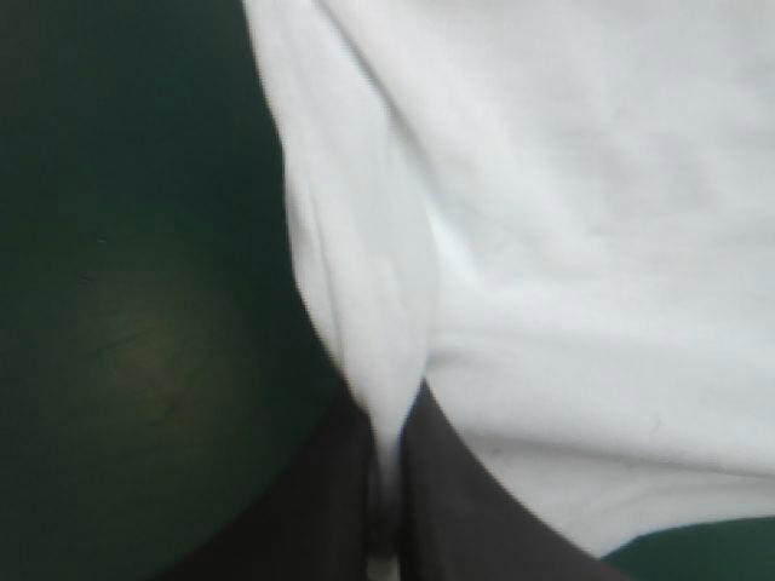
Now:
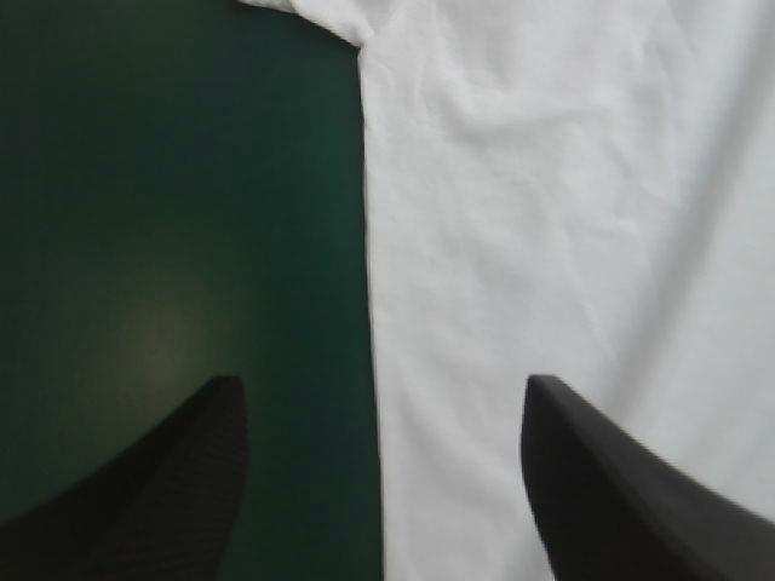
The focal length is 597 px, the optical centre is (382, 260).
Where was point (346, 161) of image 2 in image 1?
out of view
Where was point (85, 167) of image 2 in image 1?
out of view
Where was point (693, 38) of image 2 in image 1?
out of view
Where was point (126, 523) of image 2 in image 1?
on the gripper
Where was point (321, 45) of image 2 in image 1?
out of view
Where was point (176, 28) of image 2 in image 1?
out of view
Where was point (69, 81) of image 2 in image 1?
out of view
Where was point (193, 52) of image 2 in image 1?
out of view
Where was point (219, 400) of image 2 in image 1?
on the gripper
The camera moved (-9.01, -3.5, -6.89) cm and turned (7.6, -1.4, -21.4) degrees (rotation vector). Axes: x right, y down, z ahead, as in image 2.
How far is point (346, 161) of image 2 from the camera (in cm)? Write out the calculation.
Same point in image 1: out of view, so can't triangulate
Depth: about 25.1 cm
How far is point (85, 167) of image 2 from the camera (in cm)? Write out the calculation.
Same point in image 1: out of view, so can't triangulate
Depth: about 25.7 cm
